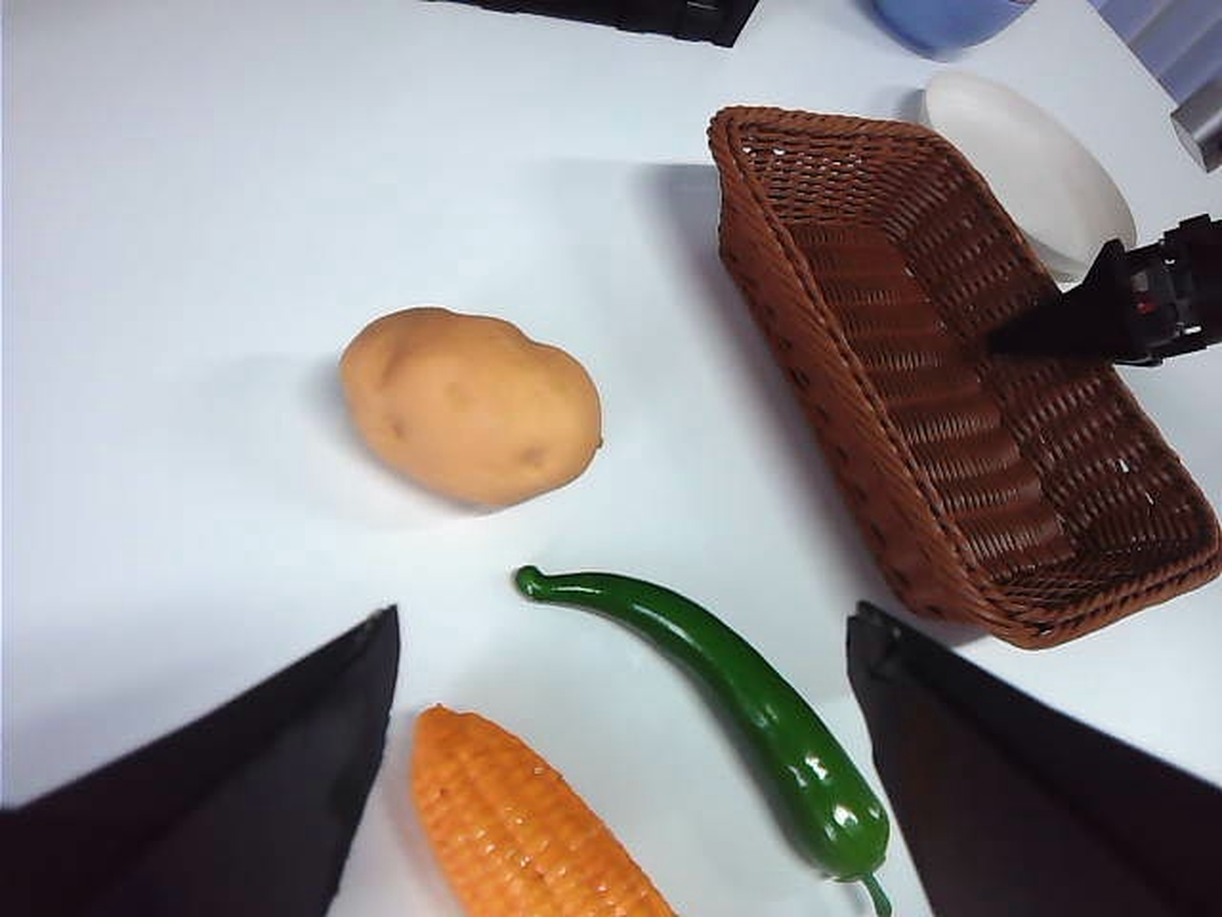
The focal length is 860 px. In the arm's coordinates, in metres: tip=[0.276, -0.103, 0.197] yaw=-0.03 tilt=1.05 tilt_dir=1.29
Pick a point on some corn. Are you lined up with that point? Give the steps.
Corn: at (526, 831)
Where the gripper would land, going straight down: (430, 840)
Error right in the picture ≈ 0.022 m
Error up in the picture ≈ 0.001 m
Picture right, in the arm's axes = (cos(yaw), sin(yaw)) = (cos(-0.03), sin(-0.03)) = (1.000, -0.030)
Picture up, in the arm's axes = (-sin(yaw), cos(yaw)) = (0.030, 1.000)
Move = error right × picture right + error up × picture up = 0.022 × (1.000, -0.030) + 0.001 × (0.030, 1.000) = (0.022, 0.000) m
Target = tip + move = (0.276, -0.103) + (0.022, 0.000) = (0.298, -0.103) m
Length of the move = √(0.022² + 0.000²) = 0.022 m
Lined up (within 0.02 m)? 0.022 ≥ 0.02, so no
